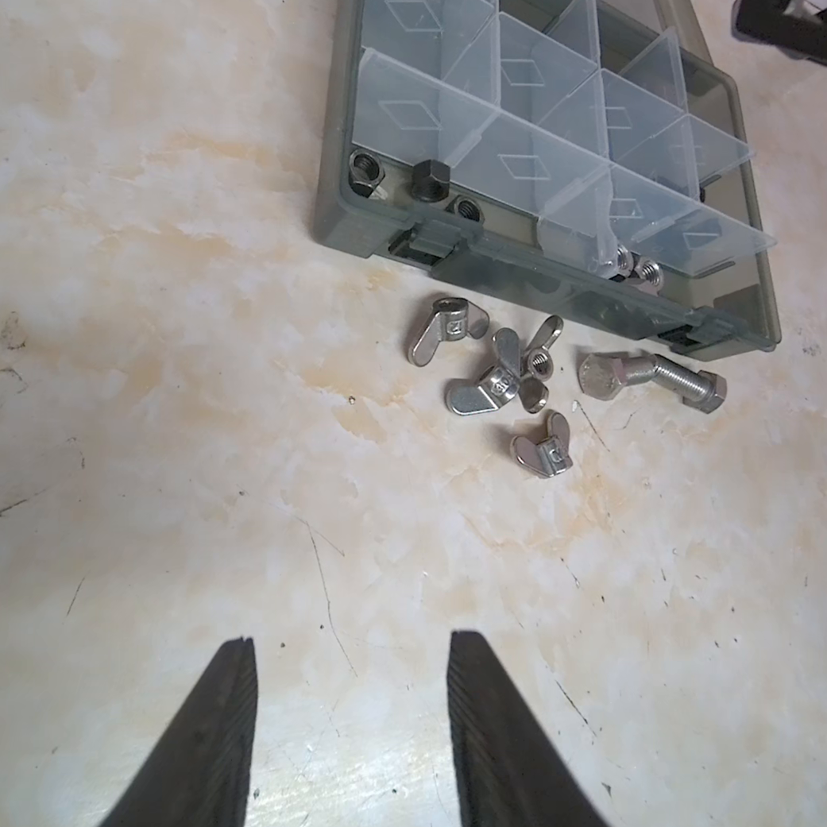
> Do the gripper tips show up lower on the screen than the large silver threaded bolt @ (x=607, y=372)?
Yes.
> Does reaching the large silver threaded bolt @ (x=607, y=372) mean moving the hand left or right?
Easy: right.
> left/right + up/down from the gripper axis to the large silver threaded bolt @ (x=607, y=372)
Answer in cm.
The alignment correction needed for the large silver threaded bolt @ (x=607, y=372) in the gripper's frame is 15 cm to the right and 5 cm down.
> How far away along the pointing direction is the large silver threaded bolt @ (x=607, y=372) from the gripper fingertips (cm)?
The large silver threaded bolt @ (x=607, y=372) is 21 cm ahead.
